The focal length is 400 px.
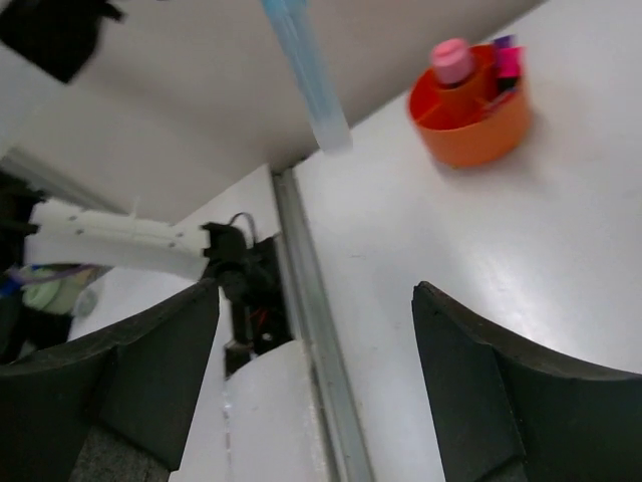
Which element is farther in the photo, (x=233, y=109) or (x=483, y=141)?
(x=233, y=109)

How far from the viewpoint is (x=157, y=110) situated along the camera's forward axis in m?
0.683

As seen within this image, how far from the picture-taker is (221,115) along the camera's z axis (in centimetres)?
71.6

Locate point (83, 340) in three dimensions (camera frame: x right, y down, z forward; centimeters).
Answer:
(-5.5, 2.3, 8.8)

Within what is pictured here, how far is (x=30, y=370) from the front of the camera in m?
0.065

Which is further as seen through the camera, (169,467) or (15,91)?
(15,91)

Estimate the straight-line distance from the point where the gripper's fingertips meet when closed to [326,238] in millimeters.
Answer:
484

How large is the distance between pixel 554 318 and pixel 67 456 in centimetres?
44.2

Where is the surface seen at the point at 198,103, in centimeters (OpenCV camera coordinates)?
(-23.2, -23.6, 68.9)

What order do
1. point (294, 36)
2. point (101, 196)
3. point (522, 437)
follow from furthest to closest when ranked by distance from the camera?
point (101, 196), point (294, 36), point (522, 437)

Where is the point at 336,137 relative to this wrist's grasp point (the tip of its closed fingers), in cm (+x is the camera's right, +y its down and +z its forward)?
(1.0, -7.7, 7.5)

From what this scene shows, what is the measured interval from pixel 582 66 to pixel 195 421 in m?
0.756

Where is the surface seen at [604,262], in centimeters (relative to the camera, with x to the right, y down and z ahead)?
(28.7, 2.6, 40.8)

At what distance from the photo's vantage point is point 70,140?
2.251 feet

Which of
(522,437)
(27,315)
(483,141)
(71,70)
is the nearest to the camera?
(522,437)

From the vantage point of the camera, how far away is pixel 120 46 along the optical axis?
595 mm

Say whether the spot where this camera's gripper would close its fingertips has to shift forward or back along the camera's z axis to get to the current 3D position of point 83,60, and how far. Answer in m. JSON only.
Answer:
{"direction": "forward", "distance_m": 0.155}

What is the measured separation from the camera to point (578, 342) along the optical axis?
0.386m

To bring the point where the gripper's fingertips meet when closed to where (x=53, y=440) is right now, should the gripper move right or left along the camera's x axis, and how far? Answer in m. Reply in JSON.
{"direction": "left", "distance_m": 0.039}

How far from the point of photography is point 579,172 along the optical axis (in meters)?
0.468

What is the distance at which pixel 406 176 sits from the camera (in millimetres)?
607

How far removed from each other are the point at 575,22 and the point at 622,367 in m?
0.501

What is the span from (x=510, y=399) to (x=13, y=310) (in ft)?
6.375

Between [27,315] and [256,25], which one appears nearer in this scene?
[256,25]

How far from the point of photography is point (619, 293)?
38.7 cm

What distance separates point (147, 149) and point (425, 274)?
55.7cm

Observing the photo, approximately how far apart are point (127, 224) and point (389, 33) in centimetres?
51.9
